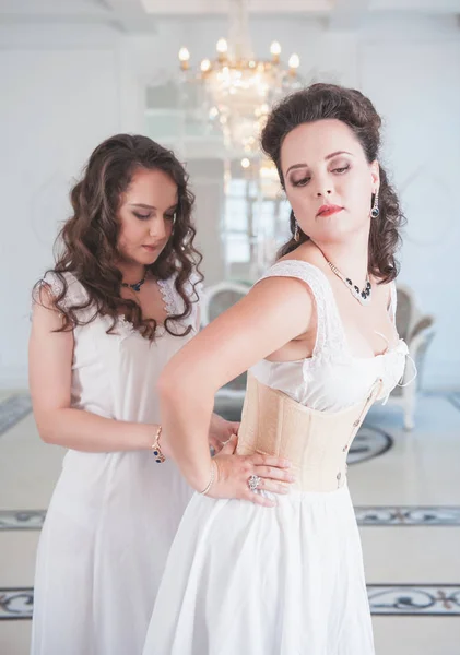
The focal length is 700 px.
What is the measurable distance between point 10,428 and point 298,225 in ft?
15.3

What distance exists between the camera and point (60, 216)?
6973mm

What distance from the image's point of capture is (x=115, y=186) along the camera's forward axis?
5.09ft

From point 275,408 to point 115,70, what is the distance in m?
6.33

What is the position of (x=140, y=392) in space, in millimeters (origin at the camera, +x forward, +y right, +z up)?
(1613, -207, -150)

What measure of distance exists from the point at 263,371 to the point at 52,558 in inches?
29.4

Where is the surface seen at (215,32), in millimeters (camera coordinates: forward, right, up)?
(6777, -138, 2867)

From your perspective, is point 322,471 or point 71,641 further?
point 71,641

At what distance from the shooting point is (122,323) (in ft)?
5.20

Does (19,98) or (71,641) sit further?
(19,98)

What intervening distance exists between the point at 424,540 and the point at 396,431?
75.7 inches

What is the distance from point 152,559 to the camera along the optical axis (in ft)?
5.39

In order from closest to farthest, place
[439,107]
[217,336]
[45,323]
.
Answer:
1. [217,336]
2. [45,323]
3. [439,107]

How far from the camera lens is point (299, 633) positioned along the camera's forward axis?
4.04 ft

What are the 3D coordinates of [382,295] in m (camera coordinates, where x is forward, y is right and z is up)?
(1.48, 0.32, 0.07)

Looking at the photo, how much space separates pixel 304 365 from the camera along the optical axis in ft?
3.74

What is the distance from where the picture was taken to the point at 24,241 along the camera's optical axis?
7.05 metres

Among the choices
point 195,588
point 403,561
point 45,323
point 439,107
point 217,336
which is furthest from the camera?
point 439,107

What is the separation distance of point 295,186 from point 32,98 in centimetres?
632

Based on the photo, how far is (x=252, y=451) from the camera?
1311 mm

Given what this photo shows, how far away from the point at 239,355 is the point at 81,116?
252 inches

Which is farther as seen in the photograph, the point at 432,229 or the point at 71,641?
the point at 432,229

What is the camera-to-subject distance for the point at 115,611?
160 cm
